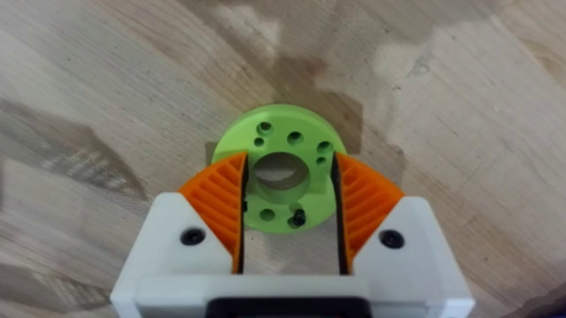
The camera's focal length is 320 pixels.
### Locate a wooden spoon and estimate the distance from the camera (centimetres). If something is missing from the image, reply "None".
None

